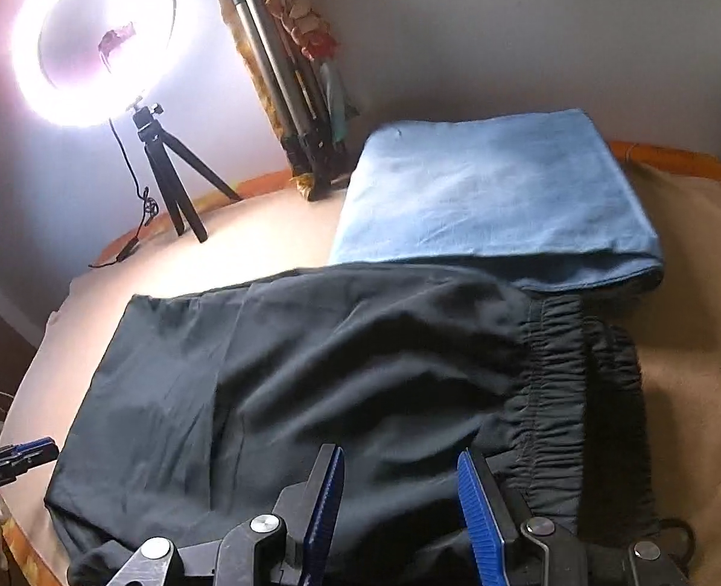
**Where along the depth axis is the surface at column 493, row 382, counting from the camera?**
162 mm

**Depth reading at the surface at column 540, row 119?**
321 mm

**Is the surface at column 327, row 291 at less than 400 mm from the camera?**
Yes

